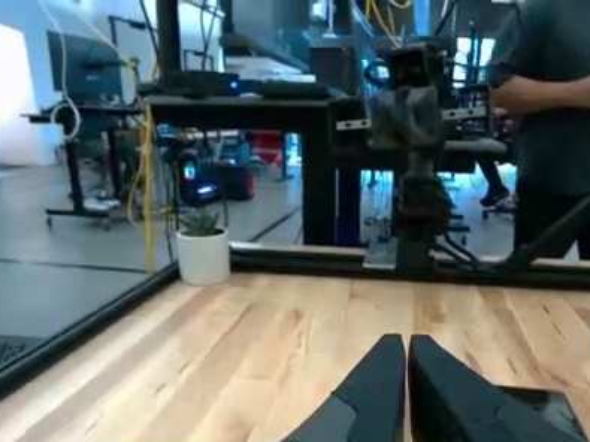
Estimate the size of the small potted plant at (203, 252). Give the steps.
Physical size ≈ 11.3 cm
Opposite edges: (203, 209), (203, 284)
Size in pixels = 284 - 209 = 75 px
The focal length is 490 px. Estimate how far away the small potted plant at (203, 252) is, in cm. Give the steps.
Depth = focal length * physical size / size in pixels = 490 * 11.3 / 75 = 73.8 cm
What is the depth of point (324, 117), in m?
1.023
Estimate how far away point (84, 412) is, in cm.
40.4
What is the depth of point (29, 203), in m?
4.701
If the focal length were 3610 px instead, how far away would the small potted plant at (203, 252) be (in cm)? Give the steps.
Depth = focal length * physical size / size in pixels = 3610 * 11.3 / 75 = 543.9 cm
